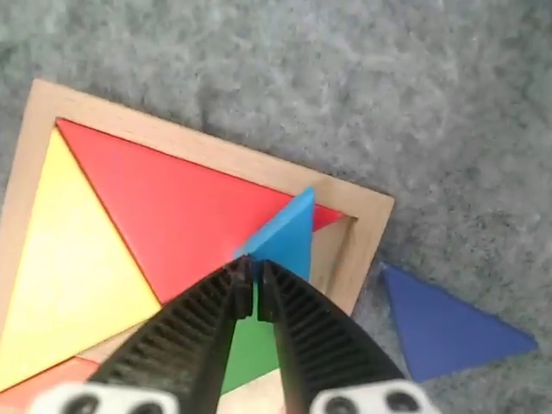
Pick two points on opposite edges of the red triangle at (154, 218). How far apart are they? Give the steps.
Actual size ≈ 3.8 cm
Edges: (139, 265), (175, 157)
Size in the image = sqrt((175 - 139)^2 + (265 - 157)^2) = 114 px
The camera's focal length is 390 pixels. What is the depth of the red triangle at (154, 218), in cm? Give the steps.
Distance from the camera = focal length * actual size / size in the image = 390 * 3.8 / 114 = 13.0 cm
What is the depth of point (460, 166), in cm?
13.6
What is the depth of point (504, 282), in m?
0.144
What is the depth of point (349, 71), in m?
0.131
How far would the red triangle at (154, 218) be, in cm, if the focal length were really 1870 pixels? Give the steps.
Distance from the camera = focal length * actual size / size in the image = 1870 * 3.8 / 114 = 62.3 cm
